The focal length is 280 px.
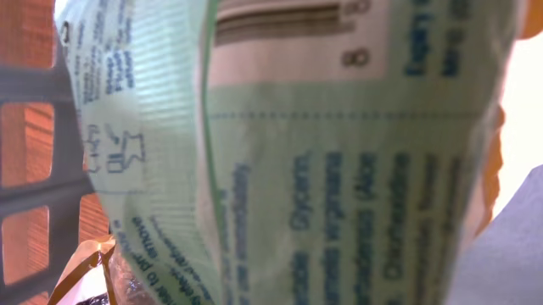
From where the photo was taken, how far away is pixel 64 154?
3.76 inches

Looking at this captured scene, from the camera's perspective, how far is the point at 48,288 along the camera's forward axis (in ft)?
0.343

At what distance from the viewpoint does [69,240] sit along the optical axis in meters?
0.106

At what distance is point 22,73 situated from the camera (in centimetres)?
7.8

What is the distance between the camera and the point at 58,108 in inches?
3.52

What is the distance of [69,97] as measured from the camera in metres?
0.091

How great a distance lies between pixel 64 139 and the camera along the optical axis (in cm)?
9.4

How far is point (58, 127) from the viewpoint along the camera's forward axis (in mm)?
91

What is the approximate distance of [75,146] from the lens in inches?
3.87

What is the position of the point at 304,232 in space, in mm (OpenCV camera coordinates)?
(6, 14, 50)
